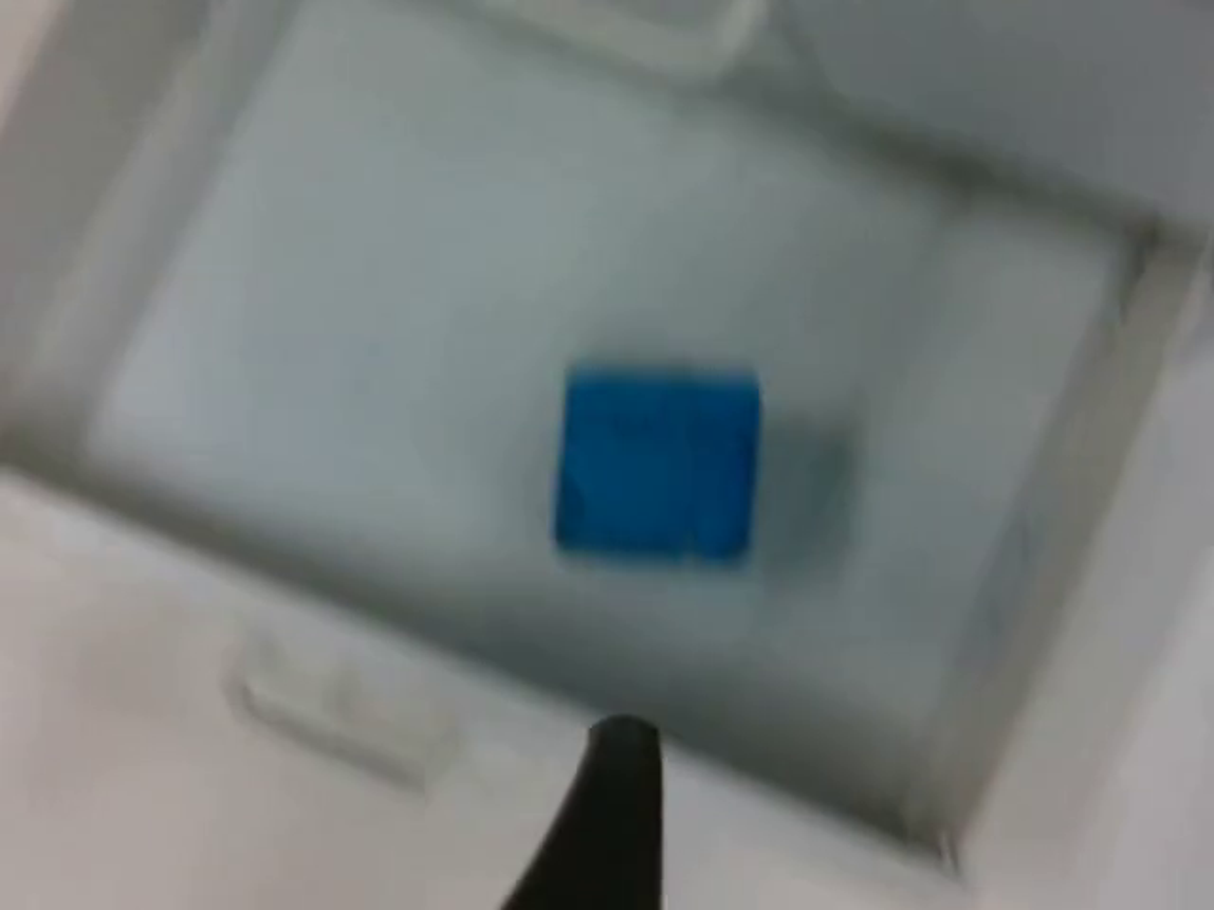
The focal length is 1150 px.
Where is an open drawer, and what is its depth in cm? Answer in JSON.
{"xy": [571, 266], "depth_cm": 36.8}
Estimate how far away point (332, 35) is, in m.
0.372
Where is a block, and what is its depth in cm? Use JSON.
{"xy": [659, 465], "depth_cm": 29.0}
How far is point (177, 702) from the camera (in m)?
0.336
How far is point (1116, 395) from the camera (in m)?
0.355
